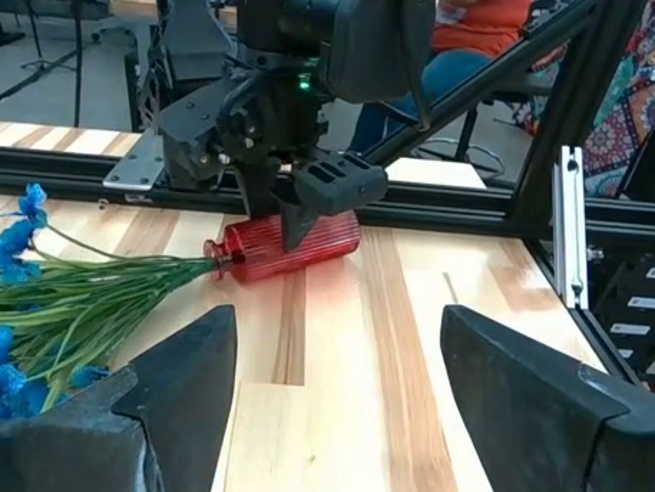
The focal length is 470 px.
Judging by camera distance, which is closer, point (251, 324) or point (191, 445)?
point (191, 445)

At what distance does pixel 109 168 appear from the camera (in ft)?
1.651

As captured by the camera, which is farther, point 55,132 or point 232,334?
point 55,132

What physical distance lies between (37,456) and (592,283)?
61.5cm

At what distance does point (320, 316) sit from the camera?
375 mm

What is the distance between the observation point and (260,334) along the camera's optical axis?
0.350m

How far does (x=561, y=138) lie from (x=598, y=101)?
1.67 inches

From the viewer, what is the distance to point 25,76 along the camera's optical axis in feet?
10.106

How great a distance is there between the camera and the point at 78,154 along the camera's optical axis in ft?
1.666

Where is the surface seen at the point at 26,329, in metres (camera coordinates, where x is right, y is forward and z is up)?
(-0.185, 0.271, -0.051)

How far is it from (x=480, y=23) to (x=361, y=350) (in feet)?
6.426

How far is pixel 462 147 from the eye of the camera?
2.635 metres

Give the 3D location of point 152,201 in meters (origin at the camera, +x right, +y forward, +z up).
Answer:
(-0.181, 0.469, 0.046)

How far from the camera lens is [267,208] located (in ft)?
1.285

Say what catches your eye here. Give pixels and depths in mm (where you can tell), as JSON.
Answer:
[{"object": "seated person", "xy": [479, 43], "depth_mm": 1984}, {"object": "ribbed red glass vase", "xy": [264, 256]}]

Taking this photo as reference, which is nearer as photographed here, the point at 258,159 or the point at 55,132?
the point at 258,159

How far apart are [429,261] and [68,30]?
15.060 ft

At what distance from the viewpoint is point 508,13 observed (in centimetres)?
190.3
